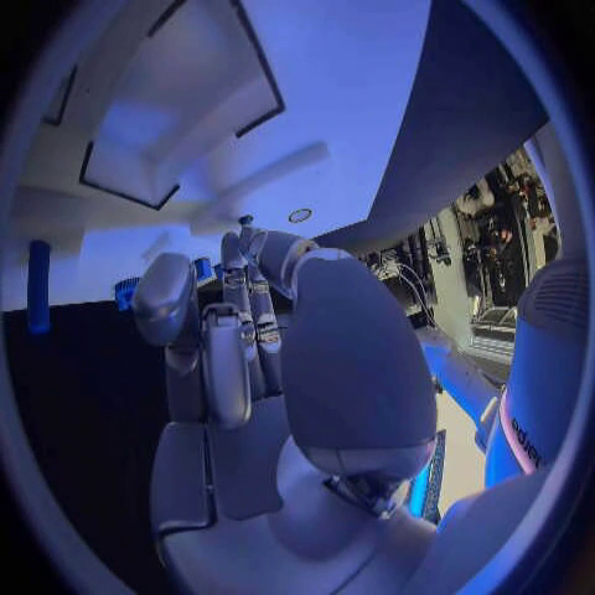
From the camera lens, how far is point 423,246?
500 mm

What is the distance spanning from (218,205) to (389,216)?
262 mm

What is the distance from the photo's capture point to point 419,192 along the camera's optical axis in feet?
0.57

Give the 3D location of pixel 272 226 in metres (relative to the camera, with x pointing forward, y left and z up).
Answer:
(0.154, 0.021, 0.054)

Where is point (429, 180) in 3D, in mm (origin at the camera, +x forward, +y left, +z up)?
(144, -164, 113)

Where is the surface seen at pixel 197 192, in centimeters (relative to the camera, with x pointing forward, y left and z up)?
(8.5, 5.9, 5.1)

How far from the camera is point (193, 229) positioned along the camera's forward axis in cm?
11.5

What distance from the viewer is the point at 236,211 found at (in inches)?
4.39

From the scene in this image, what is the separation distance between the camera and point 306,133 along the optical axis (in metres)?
0.07

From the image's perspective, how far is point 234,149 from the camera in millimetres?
67

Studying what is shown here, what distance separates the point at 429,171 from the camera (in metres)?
0.13

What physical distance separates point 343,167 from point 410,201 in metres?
0.17

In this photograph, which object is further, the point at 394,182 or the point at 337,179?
the point at 394,182

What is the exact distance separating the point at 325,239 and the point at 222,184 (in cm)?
21.9

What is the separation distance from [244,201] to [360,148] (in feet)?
0.27

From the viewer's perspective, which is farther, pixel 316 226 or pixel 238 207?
pixel 316 226

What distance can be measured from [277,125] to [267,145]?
12mm

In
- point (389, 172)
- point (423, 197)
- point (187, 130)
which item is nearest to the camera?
point (187, 130)

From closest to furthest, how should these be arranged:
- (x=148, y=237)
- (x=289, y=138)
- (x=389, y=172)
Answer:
(x=289, y=138), (x=148, y=237), (x=389, y=172)

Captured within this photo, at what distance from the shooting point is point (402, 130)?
7.5 centimetres

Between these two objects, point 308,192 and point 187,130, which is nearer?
point 187,130

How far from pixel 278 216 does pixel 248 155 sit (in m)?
0.07

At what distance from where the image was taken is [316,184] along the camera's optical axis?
0.11 meters
